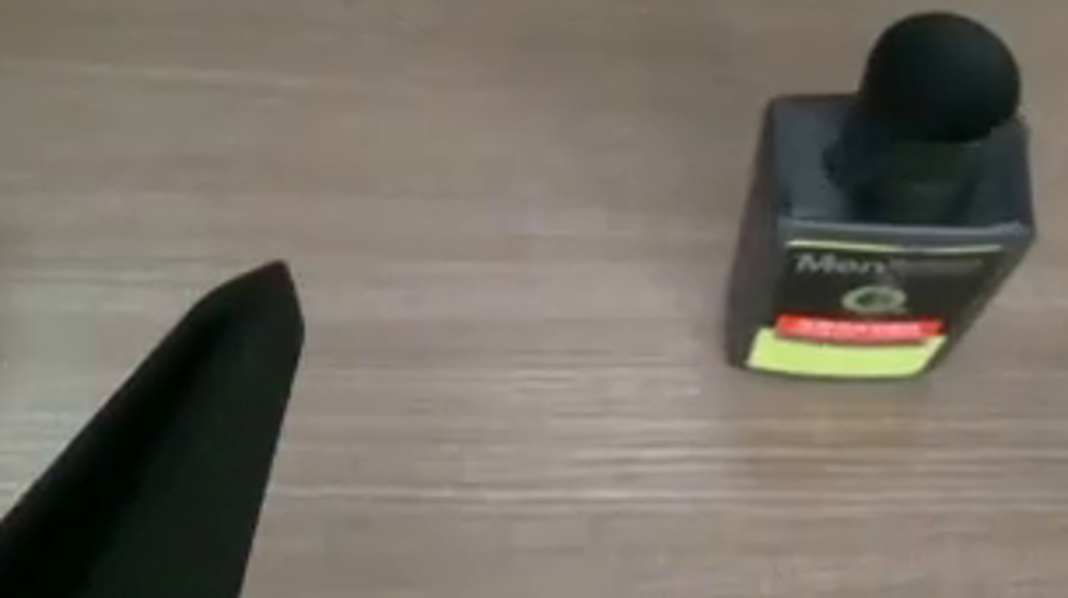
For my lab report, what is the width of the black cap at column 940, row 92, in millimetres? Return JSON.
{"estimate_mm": 27}
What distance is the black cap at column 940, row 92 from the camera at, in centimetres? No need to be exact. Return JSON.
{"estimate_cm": 23}
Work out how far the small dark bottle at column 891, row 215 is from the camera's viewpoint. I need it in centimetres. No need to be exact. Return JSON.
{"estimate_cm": 25}
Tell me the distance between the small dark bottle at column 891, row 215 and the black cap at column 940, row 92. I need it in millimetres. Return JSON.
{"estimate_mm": 30}
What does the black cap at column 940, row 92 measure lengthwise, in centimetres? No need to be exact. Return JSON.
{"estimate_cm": 4}
